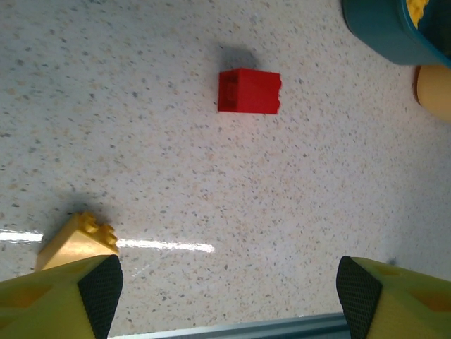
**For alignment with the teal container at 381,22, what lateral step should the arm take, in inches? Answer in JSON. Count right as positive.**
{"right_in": 5.2}

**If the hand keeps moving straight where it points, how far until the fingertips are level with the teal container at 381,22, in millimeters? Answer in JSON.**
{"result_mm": 203}

